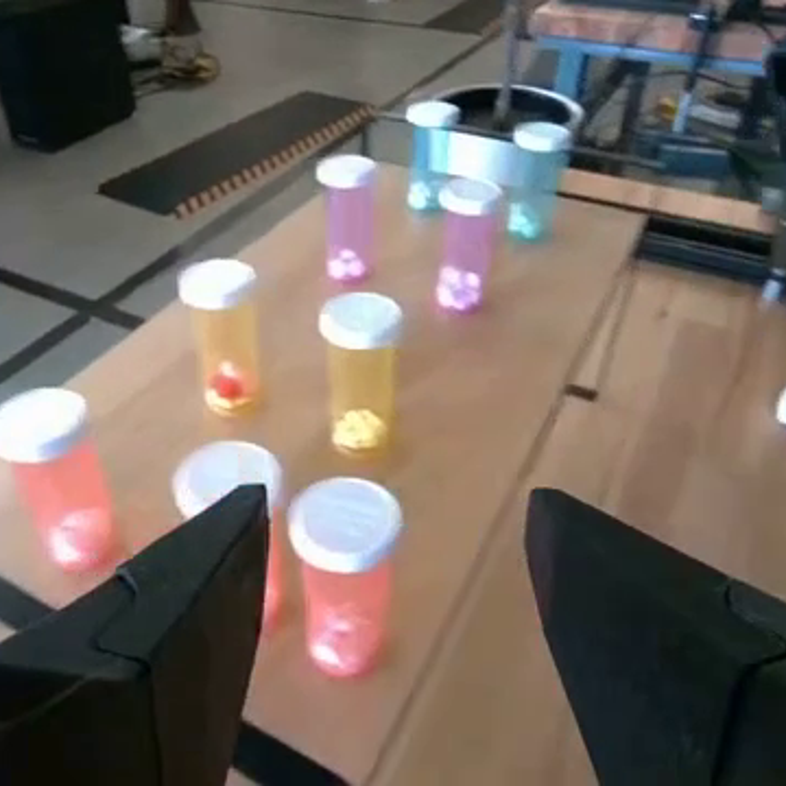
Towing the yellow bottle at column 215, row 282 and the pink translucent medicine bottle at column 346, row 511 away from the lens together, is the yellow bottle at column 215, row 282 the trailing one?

no

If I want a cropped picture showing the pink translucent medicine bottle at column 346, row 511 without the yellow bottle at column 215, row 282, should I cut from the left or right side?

left

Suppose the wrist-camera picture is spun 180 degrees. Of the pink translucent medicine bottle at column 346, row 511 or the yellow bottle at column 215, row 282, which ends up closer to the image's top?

the pink translucent medicine bottle

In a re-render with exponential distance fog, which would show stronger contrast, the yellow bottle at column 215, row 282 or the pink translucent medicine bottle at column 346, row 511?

the pink translucent medicine bottle

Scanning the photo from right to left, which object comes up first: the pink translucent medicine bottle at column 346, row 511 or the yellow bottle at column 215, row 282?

the pink translucent medicine bottle

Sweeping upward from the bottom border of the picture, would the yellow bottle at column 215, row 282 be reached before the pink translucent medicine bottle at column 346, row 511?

no

